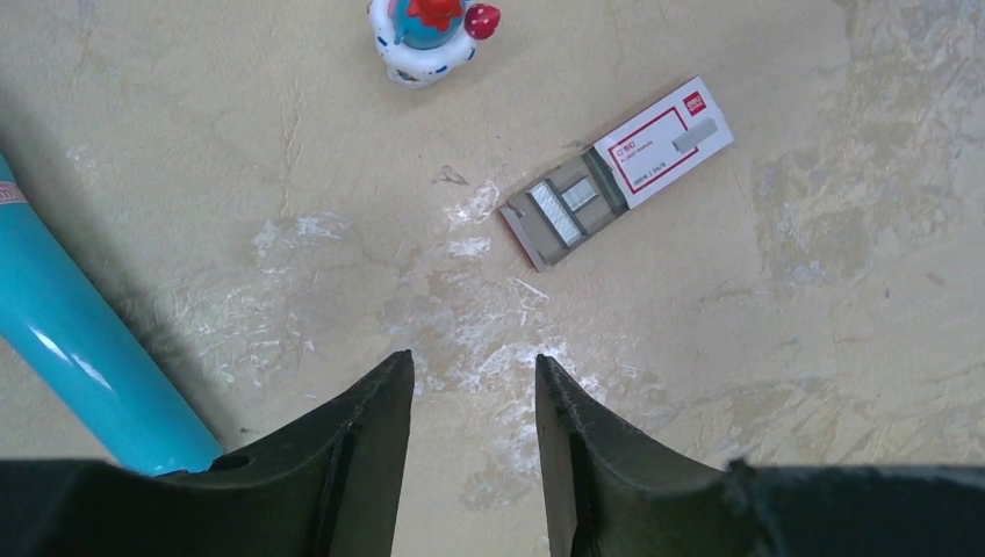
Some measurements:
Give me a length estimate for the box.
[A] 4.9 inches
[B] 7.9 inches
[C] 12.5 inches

[A] 4.9 inches

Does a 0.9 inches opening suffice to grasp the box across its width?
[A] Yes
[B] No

[B] No

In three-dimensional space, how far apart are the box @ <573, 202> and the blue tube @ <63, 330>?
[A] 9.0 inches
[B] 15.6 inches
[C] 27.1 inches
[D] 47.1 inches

[A] 9.0 inches

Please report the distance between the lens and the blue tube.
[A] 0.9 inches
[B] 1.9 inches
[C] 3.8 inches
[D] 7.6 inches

[D] 7.6 inches

